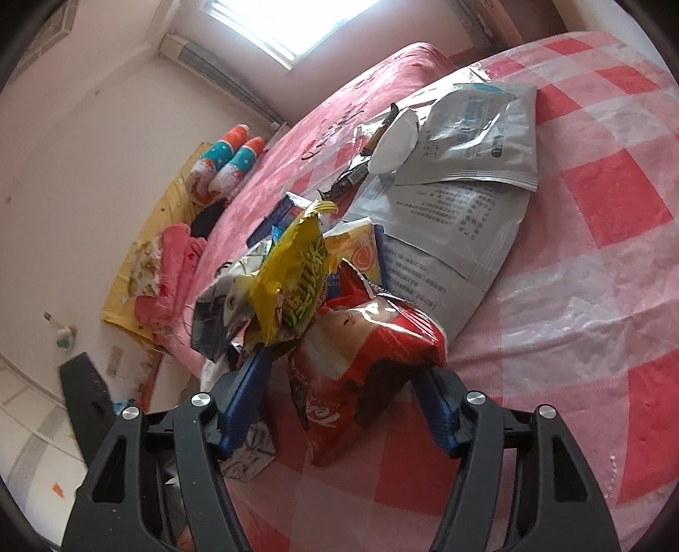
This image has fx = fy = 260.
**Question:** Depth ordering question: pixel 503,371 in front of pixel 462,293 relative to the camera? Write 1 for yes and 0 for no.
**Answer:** 1

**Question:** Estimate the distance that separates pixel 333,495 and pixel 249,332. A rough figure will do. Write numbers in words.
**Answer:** Eleven centimetres.

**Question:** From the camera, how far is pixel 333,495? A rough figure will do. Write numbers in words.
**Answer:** Eleven centimetres.

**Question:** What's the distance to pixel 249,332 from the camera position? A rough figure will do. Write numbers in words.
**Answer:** Twelve centimetres.

